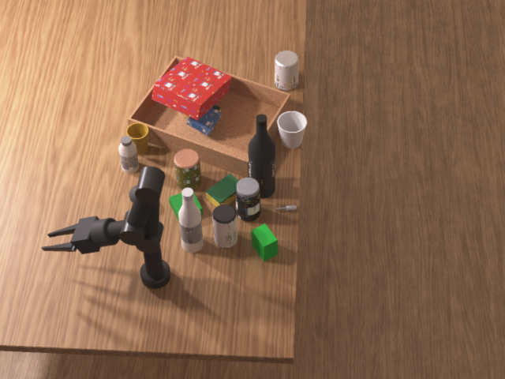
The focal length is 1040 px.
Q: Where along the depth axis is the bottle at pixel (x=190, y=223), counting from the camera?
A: Looks like 278 cm.
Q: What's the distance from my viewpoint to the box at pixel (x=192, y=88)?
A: Approximately 308 cm.
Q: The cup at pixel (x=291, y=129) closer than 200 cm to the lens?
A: no
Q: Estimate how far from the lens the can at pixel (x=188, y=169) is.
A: I'd estimate 294 cm.
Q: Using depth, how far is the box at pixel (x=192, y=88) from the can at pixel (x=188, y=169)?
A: 28 cm or so.
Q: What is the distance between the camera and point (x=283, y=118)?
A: 311 cm from the camera.
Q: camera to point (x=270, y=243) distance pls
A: 282 cm, roughly.
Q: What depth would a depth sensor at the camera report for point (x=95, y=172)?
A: 307 cm or so.
